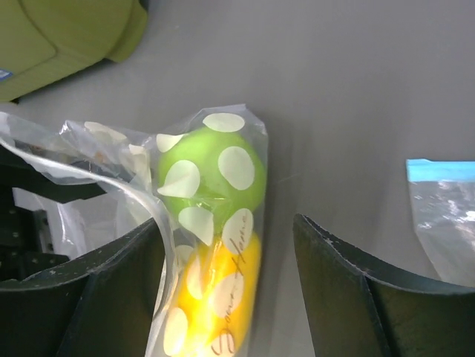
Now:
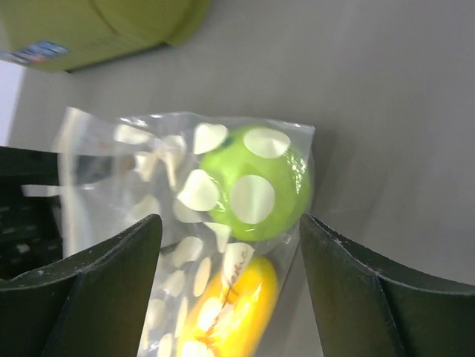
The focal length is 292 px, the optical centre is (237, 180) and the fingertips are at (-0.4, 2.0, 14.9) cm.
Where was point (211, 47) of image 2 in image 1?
[152, 58]
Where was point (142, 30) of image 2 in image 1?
[83, 44]
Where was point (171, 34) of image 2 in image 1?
[113, 49]
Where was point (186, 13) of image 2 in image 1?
[125, 28]
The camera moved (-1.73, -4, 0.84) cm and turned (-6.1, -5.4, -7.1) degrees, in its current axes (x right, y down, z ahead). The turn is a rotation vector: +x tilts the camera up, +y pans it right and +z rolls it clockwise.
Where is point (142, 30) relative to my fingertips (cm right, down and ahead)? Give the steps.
Match in image 1: (83, 44)
Lens distortion: small
With the camera's turn undone = (83, 44) rotated by (6.1, 5.4, 7.1) degrees = (128, -6)
Disparity in y = -6 - 30 = -36 px
Pixels from centre = -6 - 180 = -186 px
Depth = (focal length · move down - pixels from centre · move ahead) / disparity = (292 · (-4) - (-186) · 0.84) / (-36) = (-1168 - (-156.24)) / (-36) = -1011.76 / (-36) = 28.1 cm
Right of the camera ≈ -9.2 cm
Down from the camera ≈ -14.6 cm
From the fingertips = (right, down, depth) - fingertips = (-9.2, -14.6, 28.1) - (-0.4, 2.0, 14.9) = (-8.8, -16.6, 13.2) cm
Is that point where the fingertips would close? no
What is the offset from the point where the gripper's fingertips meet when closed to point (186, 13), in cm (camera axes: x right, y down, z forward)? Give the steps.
Match in image 1: (125, 28)
Lens distortion: small
With the camera's turn undone = (125, 28) rotated by (6.1, 5.4, 7.1) degrees = (171, -21)
Disparity in y = -21 - 13 = -34 px
Pixels from centre = -21 - 180 = -201 px
Depth = (focal length · move down - pixels from centre · move ahead) / disparity = (292 · (-4) - (-201) · 0.84) / (-34) = (-1168 - (-168.84)) / (-34) = -999.16 / (-34) = 29.4 cm
Right of the camera ≈ -5.2 cm
Down from the camera ≈ -17.0 cm
From the fingertips = (right, down, depth) - fingertips = (-5.2, -17.0, 29.4) - (-0.4, 2.0, 14.9) = (-4.8, -19.0, 14.5) cm
Is that point where the fingertips would close? no
